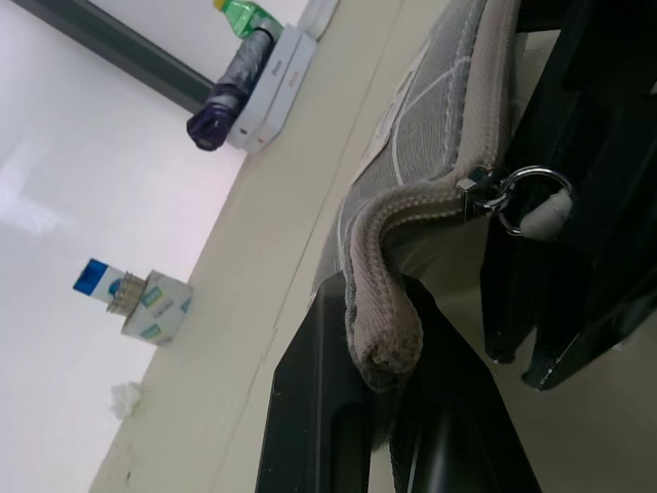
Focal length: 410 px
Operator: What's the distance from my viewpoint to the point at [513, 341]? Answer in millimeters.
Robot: Approximately 82 millimeters.
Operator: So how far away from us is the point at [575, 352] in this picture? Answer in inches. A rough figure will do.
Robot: Approximately 3 inches.
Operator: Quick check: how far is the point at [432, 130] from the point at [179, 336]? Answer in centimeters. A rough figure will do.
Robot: Approximately 51 centimeters.
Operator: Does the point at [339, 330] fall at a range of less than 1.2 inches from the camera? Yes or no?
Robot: No.
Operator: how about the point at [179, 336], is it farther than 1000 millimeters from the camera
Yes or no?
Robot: No.
